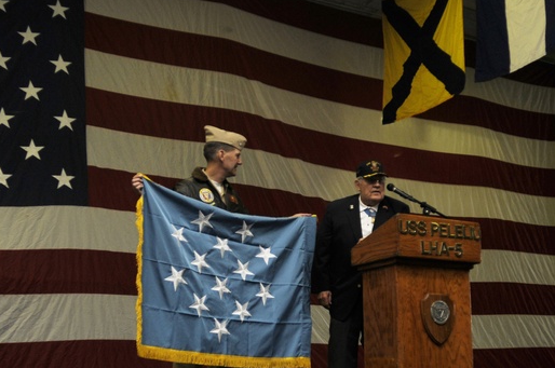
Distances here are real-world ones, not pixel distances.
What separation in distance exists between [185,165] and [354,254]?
11.6 ft

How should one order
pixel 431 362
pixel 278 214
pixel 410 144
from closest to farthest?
pixel 431 362, pixel 278 214, pixel 410 144

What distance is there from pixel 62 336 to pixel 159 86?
240cm

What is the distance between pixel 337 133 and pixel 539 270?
3.17 m

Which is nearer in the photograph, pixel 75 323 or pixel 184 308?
pixel 184 308

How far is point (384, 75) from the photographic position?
7.81 metres

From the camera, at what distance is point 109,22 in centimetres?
699

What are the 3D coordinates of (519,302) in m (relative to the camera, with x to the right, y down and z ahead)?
(2.86, 1.40, 8.82)

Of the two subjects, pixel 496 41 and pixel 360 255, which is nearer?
pixel 360 255

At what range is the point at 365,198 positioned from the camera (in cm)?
409

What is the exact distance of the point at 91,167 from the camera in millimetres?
6569

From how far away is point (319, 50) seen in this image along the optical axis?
820 cm

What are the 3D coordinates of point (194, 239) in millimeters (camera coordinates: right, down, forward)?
(-391, 263, 3605)

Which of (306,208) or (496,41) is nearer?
(496,41)

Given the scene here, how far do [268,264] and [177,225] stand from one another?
539mm

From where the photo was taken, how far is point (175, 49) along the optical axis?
7216mm

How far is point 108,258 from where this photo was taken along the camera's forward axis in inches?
253

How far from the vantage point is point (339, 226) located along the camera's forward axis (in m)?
4.08

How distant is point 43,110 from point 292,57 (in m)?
2.66

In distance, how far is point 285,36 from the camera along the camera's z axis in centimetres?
801

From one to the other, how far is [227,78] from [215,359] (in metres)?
4.31

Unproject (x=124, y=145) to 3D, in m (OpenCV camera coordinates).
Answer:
(-1.34, -0.34, 6.78)

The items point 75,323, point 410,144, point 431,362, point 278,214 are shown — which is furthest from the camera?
point 410,144
